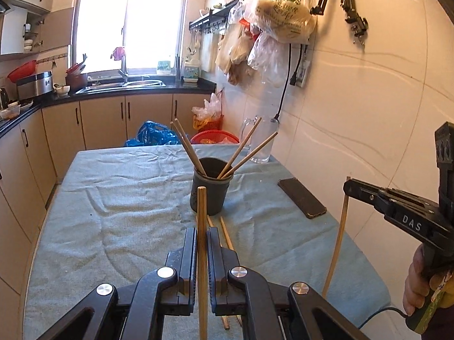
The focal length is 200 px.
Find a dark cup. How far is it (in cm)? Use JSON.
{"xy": [213, 165], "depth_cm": 42.8}
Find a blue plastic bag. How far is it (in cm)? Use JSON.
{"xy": [152, 133], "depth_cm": 99.0}
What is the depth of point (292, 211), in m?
0.466
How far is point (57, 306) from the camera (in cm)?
19.8
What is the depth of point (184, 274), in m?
0.080
